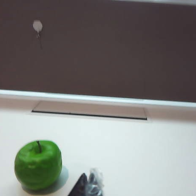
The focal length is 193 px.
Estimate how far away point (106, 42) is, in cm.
63.8
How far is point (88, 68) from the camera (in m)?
0.675
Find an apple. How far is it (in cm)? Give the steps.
Pixel: (38, 165)
Opposite edges: (35, 141), (40, 189)
Span in the image = √((40 − 35)² + (189 − 141)²) = 48 px
Physical span ≈ 8.2 cm
Depth = focal length × physical span / span in the image = 193 × 8.2 / 48 = 33.0 cm
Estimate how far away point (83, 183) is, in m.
0.090
